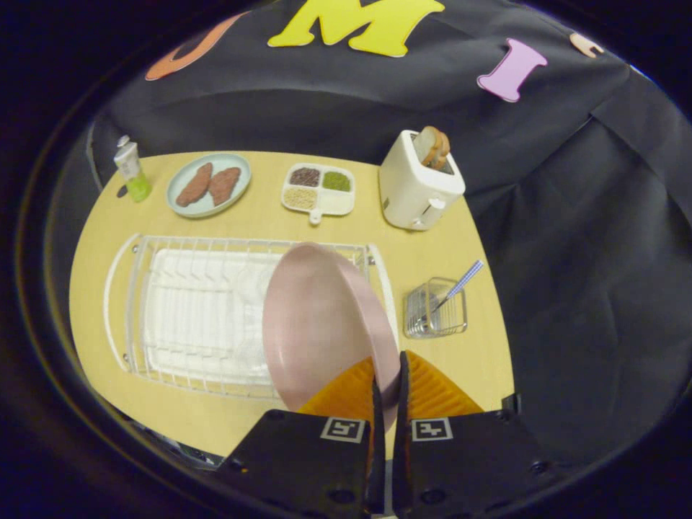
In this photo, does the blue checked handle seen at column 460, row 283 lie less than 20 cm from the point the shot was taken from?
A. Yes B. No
B. No
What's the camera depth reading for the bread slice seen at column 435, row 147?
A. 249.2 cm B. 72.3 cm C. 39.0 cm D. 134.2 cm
C. 39.0 cm
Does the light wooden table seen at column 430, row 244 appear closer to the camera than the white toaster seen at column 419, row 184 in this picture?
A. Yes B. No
B. No
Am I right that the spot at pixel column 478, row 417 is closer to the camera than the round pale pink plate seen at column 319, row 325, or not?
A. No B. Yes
B. Yes
